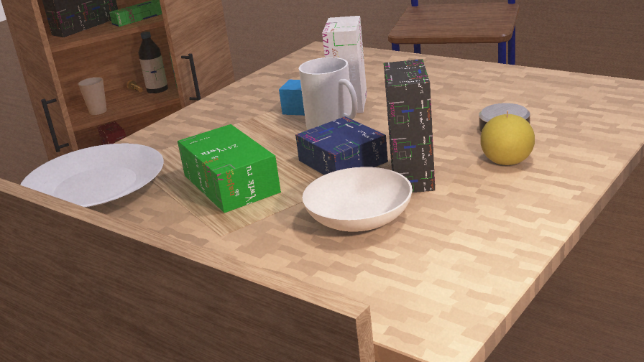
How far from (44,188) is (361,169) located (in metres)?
0.545

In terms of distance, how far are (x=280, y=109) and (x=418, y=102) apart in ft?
1.585

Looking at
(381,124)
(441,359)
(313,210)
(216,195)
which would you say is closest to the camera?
(441,359)

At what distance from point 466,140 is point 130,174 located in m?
0.577

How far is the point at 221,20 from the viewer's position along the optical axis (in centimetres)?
235.6

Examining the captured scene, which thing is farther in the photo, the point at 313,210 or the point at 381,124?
the point at 381,124

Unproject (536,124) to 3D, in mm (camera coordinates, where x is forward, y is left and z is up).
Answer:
(1363, -372, 98)

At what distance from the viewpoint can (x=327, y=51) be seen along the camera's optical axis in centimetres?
144.6

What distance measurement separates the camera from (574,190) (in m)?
1.147

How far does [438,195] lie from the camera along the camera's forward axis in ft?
3.872

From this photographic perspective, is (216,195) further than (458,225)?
Yes

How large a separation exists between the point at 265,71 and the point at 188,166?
1.758 feet

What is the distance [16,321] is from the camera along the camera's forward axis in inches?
40.84

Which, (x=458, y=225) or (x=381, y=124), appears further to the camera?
(x=381, y=124)

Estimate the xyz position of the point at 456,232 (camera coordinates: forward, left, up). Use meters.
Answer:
(1.081, -0.185, -0.071)

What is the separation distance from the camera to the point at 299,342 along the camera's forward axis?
67.5 cm

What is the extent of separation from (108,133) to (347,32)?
124.4cm

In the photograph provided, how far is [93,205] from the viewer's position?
124.3 cm

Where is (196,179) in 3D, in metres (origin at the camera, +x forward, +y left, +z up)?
(1.275, 0.203, 0.002)

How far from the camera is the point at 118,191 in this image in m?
1.299

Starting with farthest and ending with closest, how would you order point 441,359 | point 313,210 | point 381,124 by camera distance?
point 381,124 > point 313,210 > point 441,359

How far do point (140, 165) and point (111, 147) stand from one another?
89mm

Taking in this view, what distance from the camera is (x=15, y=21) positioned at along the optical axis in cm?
206.7
